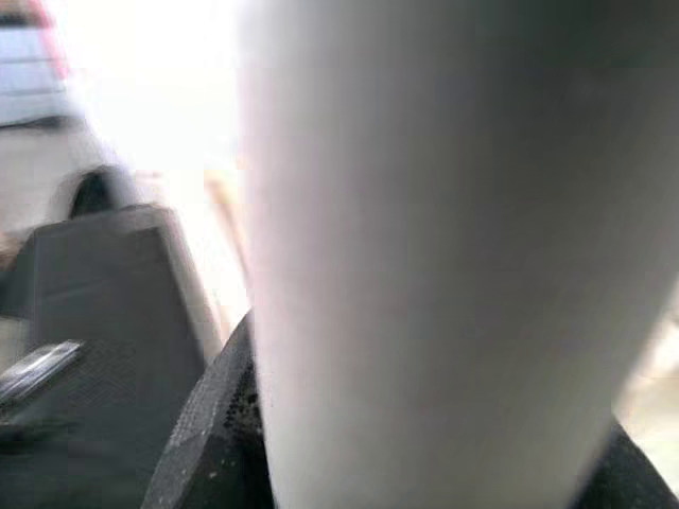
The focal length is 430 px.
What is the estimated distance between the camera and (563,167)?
0.043m

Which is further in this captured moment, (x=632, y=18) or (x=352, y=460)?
(x=352, y=460)

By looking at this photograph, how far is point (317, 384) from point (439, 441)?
18 millimetres

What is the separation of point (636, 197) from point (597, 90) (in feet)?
0.045

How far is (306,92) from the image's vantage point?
4.4 cm

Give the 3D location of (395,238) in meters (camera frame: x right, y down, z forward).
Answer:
(0.006, -0.001, 0.048)

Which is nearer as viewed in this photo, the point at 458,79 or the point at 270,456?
the point at 458,79

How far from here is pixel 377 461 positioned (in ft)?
0.198

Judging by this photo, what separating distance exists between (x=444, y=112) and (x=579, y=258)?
2.3 centimetres

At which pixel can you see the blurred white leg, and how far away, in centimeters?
(446,243), 4.7 centimeters

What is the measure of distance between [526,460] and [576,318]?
0.95 inches

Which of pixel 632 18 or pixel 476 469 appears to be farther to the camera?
pixel 476 469

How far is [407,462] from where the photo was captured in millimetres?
60

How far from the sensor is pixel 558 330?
0.052 meters

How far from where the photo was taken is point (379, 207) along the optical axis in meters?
0.046

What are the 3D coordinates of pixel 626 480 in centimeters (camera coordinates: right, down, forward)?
(4.1, 3.3, 6.2)

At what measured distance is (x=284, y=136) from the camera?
0.155 ft

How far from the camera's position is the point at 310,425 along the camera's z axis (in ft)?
0.198
